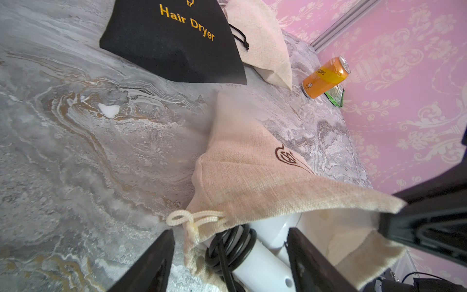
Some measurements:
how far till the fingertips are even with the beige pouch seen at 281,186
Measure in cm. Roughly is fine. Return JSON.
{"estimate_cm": 2}
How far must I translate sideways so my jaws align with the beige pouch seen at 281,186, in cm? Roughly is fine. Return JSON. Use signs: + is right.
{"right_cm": 3}
